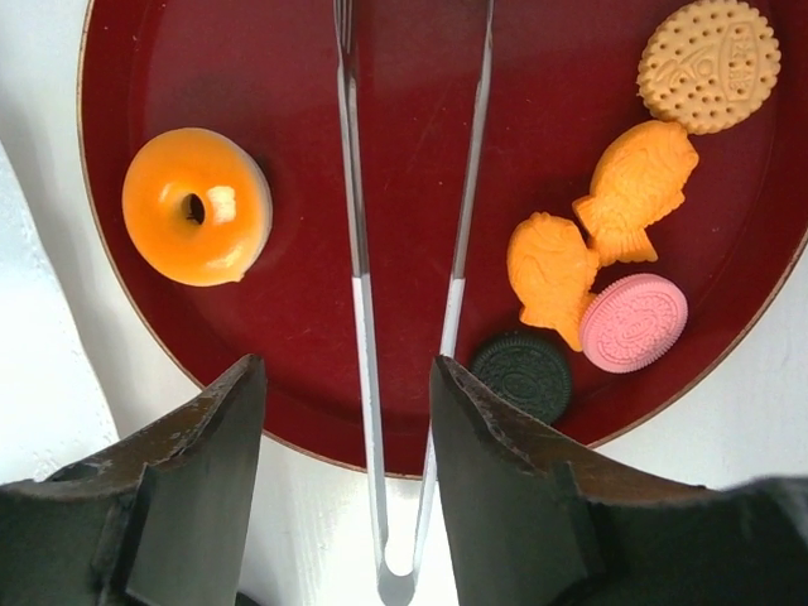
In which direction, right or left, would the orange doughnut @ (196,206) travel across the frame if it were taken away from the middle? left
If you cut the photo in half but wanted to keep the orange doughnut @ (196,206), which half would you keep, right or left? left
